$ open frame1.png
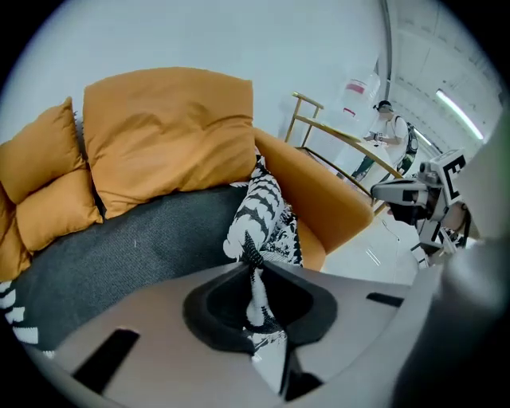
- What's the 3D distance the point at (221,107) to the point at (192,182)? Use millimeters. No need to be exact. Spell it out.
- two hundred twenty-four millimetres
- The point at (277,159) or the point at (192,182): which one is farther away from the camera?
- the point at (277,159)
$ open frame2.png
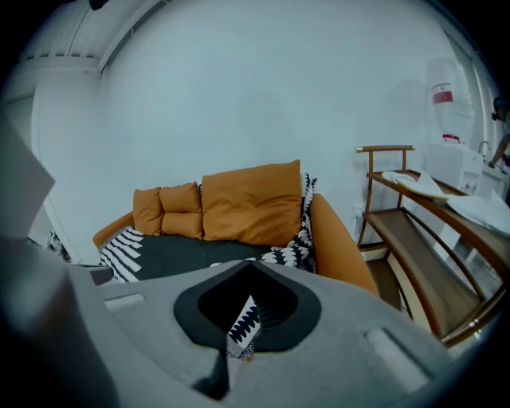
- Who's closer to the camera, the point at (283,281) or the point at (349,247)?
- the point at (283,281)
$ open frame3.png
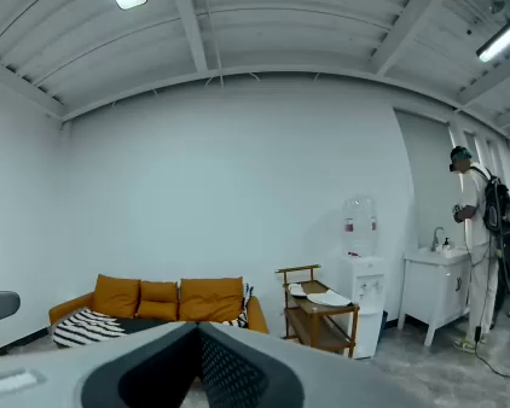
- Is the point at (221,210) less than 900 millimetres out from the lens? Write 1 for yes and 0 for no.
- 0
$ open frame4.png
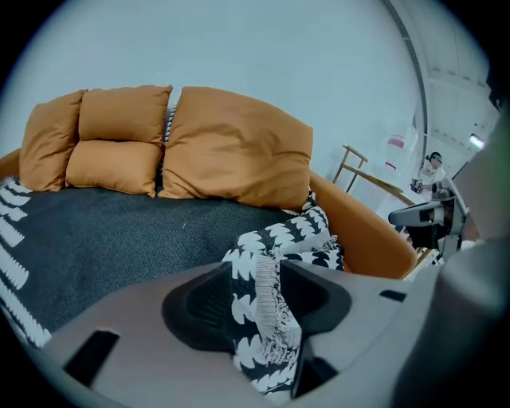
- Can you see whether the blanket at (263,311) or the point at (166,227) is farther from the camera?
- the point at (166,227)
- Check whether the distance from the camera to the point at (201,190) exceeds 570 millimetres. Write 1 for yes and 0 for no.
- 0
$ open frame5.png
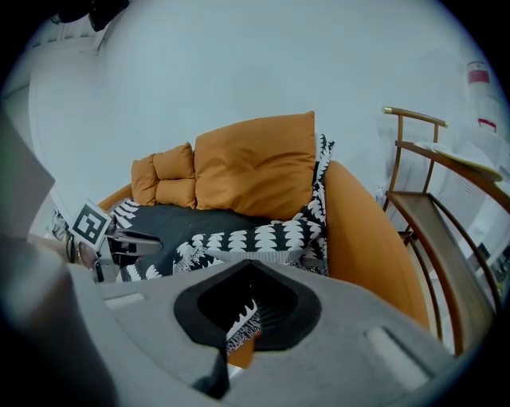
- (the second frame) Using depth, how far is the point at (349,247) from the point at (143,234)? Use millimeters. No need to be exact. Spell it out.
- one thousand two hundred forty-seven millimetres
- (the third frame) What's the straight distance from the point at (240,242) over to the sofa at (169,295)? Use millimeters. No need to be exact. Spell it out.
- seven hundred fifty-nine millimetres
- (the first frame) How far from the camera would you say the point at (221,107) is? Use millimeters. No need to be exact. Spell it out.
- two hundred seventy-eight millimetres
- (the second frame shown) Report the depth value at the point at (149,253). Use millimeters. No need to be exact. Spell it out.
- five hundred forty-two millimetres
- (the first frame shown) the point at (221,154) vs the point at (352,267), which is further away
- the point at (352,267)
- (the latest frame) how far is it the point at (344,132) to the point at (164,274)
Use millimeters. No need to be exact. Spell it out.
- eight hundred fourteen millimetres
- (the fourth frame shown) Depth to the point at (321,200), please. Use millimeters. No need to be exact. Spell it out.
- four hundred forty-six millimetres
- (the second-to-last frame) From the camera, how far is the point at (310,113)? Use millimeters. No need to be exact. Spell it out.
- four hundred ninety-eight millimetres
